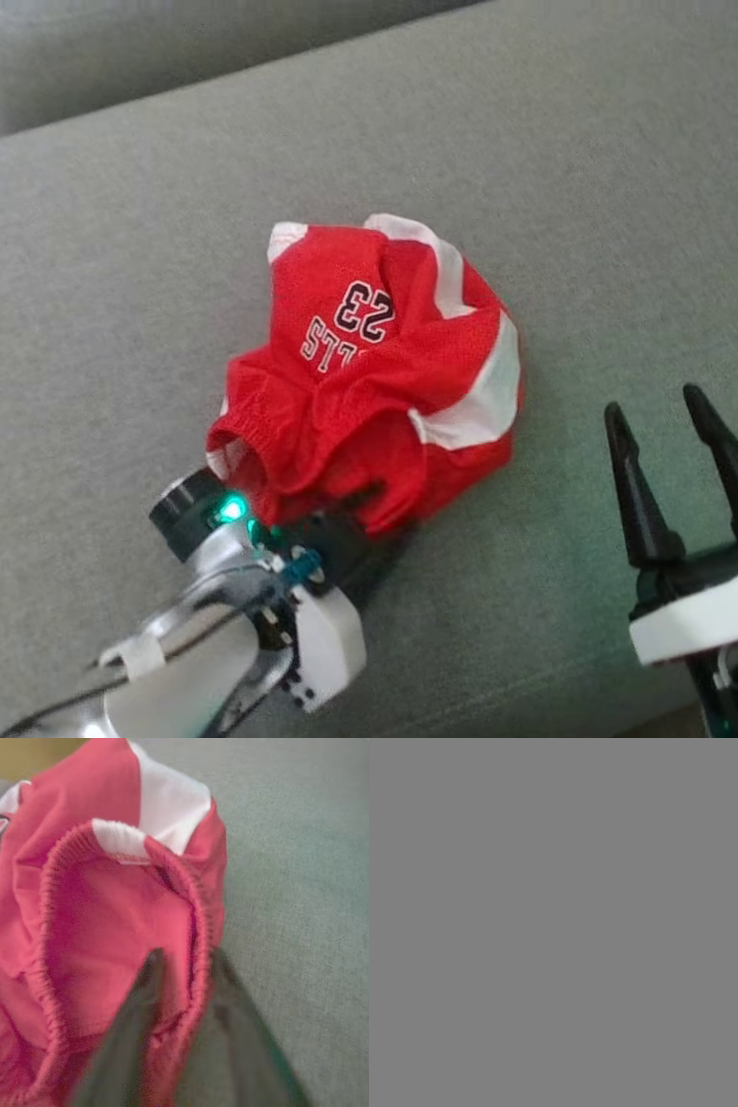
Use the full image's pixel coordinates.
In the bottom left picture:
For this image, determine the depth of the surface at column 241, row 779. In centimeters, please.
From the lens, the surface at column 241, row 779 is about 30.0 centimeters away.
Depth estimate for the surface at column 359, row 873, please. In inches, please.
The camera is separated from the surface at column 359, row 873 by 7.8 inches.
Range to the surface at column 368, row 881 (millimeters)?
The distance from the camera to the surface at column 368, row 881 is 193 millimeters.
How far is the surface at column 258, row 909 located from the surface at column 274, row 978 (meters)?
distance from the surface at column 258, row 909 to the surface at column 274, row 978 is roughly 0.053 meters
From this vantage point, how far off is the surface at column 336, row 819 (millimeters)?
In camera coordinates, the surface at column 336, row 819 has a depth of 244 millimeters.
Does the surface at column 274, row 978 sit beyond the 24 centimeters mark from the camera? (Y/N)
N
